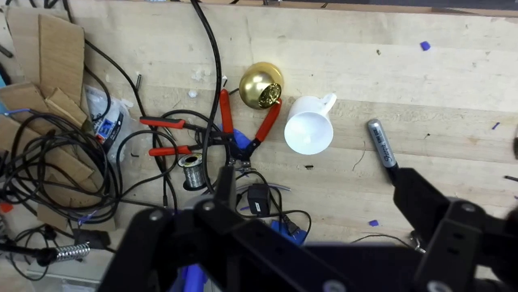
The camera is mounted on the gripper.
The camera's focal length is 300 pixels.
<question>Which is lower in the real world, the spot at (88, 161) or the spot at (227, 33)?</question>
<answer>The spot at (227, 33).</answer>
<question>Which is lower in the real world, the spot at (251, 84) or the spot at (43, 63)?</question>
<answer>The spot at (43, 63).</answer>
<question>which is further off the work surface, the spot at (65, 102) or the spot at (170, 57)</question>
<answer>The spot at (65, 102).</answer>
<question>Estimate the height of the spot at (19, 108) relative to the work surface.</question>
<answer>~47 mm.</answer>
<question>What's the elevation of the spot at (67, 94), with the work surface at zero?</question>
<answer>~25 mm.</answer>
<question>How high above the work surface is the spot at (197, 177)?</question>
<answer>~47 mm.</answer>
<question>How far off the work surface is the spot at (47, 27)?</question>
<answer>~25 mm.</answer>
